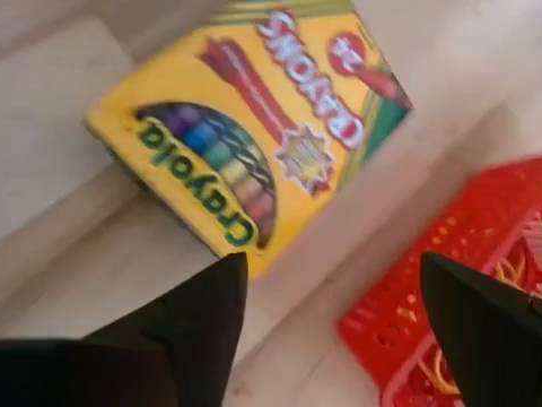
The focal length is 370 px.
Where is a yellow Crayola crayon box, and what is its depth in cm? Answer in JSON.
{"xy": [248, 120], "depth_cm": 11.9}
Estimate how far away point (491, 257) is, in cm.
13.5
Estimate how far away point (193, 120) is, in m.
0.112
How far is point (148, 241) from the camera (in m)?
0.132
